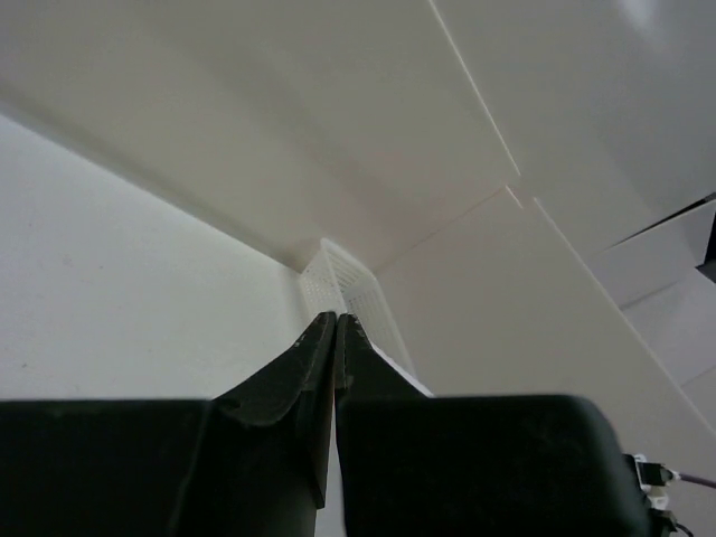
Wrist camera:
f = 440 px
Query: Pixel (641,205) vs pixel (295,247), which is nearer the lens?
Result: pixel (295,247)
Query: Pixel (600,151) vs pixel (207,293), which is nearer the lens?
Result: pixel (207,293)
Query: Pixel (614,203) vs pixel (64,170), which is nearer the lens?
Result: pixel (64,170)
